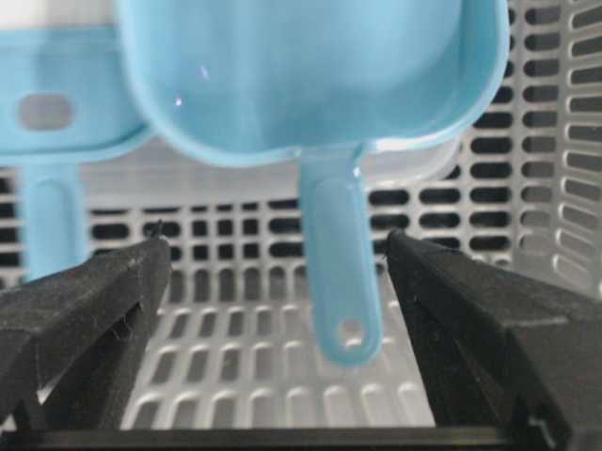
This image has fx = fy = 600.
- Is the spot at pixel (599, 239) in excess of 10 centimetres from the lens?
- yes
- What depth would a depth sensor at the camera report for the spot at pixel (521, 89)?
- 31.1 centimetres
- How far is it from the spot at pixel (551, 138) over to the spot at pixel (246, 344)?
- 18.7 centimetres
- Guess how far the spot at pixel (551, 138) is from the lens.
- 30.8 centimetres
